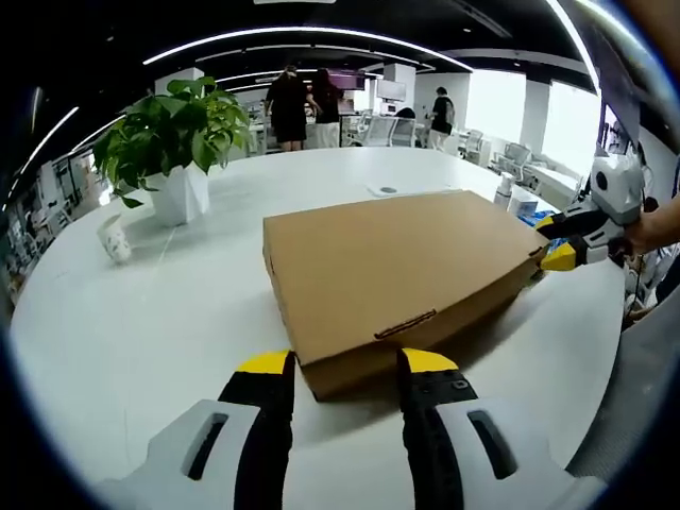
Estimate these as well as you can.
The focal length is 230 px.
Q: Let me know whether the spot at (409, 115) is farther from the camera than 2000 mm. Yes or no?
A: Yes.
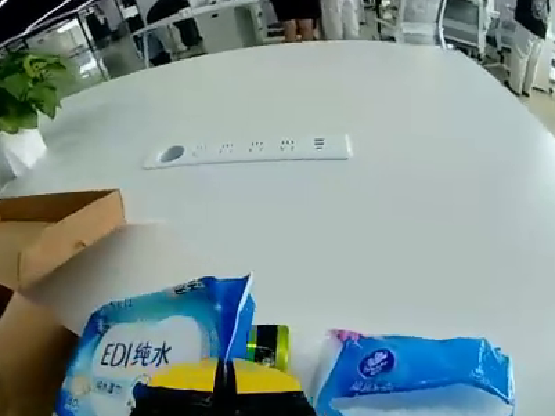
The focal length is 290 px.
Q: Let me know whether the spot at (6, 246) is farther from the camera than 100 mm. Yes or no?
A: Yes.
